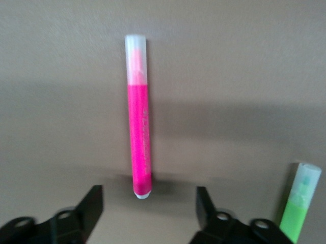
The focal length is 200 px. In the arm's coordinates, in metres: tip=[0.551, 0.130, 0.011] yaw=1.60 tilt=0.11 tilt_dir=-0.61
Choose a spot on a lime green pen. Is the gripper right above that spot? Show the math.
Lime green pen: at (300, 211)
Going straight down, the gripper lands at: (152, 188)
Offset right in the picture ≈ 0.126 m
Offset up in the picture ≈ -0.019 m
Picture right, in the arm's axes = (cos(yaw), sin(yaw)) = (cos(1.60), sin(1.60)) = (-0.029, 1.000)
Picture up, in the arm's axes = (-sin(yaw), cos(yaw)) = (-1.000, -0.029)
Move = offset right × picture right + offset up × picture up = 0.126 × (-0.029, 1.000) + (-0.019) × (-1.000, -0.029) = (0.015, 0.127) m
Goal = tip + move = (0.551, 0.130) + (0.015, 0.127) = (0.566, 0.257) m
Distance to move = √(0.015² + 0.127²) = 0.128 m
Lined up (within 0.02 m)? 0.128 ≥ 0.02, so no
